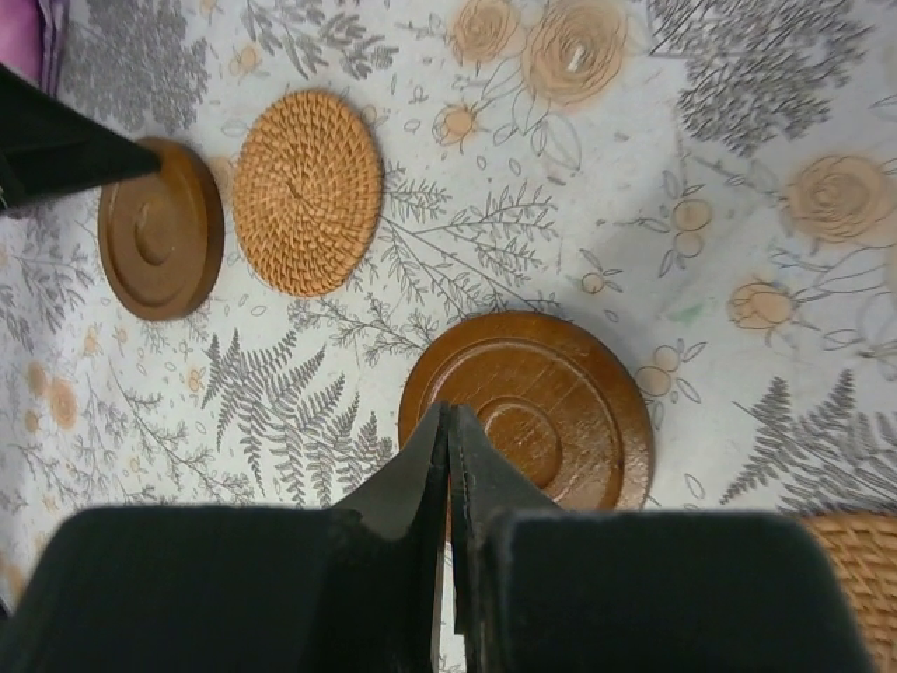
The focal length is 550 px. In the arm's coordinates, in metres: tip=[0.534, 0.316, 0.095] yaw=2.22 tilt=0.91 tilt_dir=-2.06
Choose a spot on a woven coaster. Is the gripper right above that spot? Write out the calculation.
Woven coaster: pixel (310, 174)
Going straight down, the gripper lands at: (545, 378)
Error right in the picture: about -0.120 m
Error up in the picture: about 0.093 m
Picture right, in the arm's axes = (cos(yaw), sin(yaw)) = (cos(2.22), sin(2.22)) = (-0.605, 0.797)
Picture up, in the arm's axes = (-sin(yaw), cos(yaw)) = (-0.797, -0.605)
Move = error right * picture right + error up * picture up = -0.120 * (-0.605, 0.797) + 0.093 * (-0.797, -0.605) = (-0.002, -0.152) m
Goal = tip + move = (0.534, 0.316) + (-0.002, -0.152) = (0.532, 0.164) m
Length of the move = sqrt((-0.002)^2 + (-0.152)^2) = 0.152 m
Lined up (within 0.02 m)? 0.152 >= 0.02, so no
